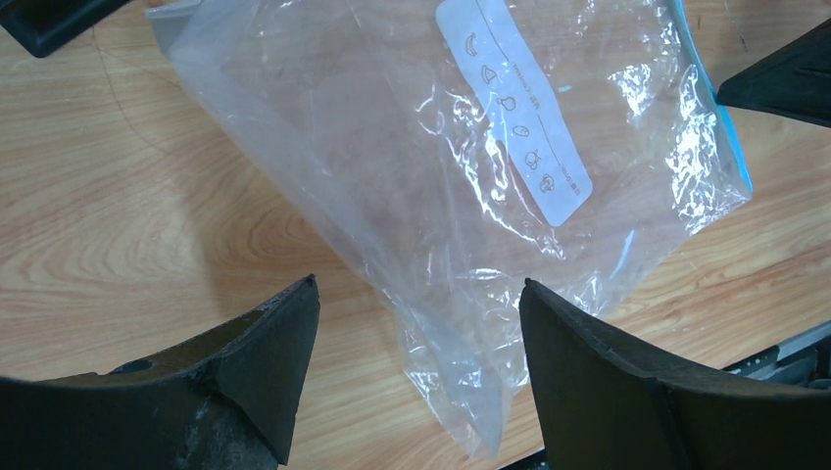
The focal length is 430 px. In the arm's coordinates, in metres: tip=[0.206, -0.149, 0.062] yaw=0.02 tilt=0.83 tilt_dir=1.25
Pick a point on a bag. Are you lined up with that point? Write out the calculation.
Bag: at (492, 137)
Spot straight below the gripper: (379, 261)
Gap right in the image ≈ 0.057 m
Gap up in the image ≈ 0.060 m
Image right, in the arm's axes = (cos(yaw), sin(yaw)) = (cos(0.02), sin(0.02)) = (1.000, 0.020)
Image up, in the arm's axes = (-sin(yaw), cos(yaw)) = (-0.020, 1.000)
Move = gap right × image right + gap up × image up = 0.057 × (1.000, 0.020) + 0.060 × (-0.020, 1.000) = (0.056, 0.061) m
New position = tip + move = (0.206, -0.149) + (0.056, 0.061) = (0.262, -0.088) m
Distance to move = √(0.056² + 0.061²) = 0.083 m
Lined up (within 0.02 m)? 0.083 ≥ 0.02, so no
